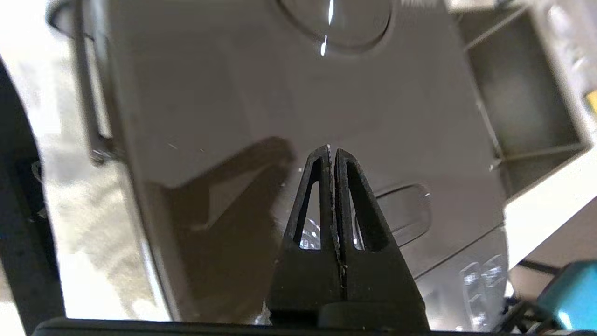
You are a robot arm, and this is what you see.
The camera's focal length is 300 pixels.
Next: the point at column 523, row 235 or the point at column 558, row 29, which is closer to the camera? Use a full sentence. Weighing the point at column 523, row 235 against the point at column 558, row 29 for camera distance, the nearer is the point at column 523, row 235.
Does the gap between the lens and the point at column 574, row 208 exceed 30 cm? yes
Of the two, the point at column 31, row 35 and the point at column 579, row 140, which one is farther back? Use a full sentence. When the point at column 31, row 35 and the point at column 579, row 140 are compared by camera distance, the farther is the point at column 579, row 140.
